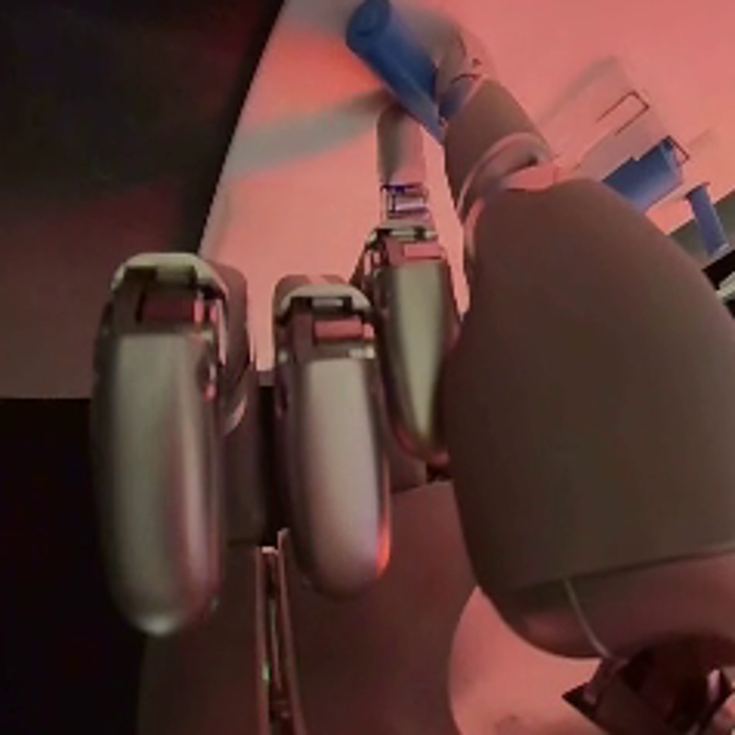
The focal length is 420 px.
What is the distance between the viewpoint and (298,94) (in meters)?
0.11

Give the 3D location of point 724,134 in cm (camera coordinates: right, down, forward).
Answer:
(21.0, -10.3, 16.6)

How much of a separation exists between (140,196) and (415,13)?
113 mm

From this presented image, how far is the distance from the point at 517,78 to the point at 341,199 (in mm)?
80

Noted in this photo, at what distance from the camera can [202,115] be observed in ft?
0.38

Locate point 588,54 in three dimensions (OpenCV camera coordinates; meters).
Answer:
(0.073, -0.085, 0.109)

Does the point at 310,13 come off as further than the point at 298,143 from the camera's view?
No

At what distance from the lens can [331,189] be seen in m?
0.16

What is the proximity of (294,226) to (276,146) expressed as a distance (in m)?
0.05

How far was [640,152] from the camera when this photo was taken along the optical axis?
0.453 feet

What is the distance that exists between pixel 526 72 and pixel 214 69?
10.0 centimetres

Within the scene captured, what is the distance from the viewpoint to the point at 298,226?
0.583 ft

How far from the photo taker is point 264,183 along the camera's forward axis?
0.484ft

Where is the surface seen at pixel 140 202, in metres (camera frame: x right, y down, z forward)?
(-0.089, -0.044, 0.146)

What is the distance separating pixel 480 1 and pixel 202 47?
0.08 meters

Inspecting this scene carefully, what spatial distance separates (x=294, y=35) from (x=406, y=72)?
0.03 m

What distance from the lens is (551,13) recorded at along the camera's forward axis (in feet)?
0.31

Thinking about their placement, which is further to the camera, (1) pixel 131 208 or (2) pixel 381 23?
(1) pixel 131 208

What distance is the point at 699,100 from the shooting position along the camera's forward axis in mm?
136

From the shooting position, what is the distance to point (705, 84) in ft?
0.41

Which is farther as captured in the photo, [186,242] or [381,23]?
[186,242]
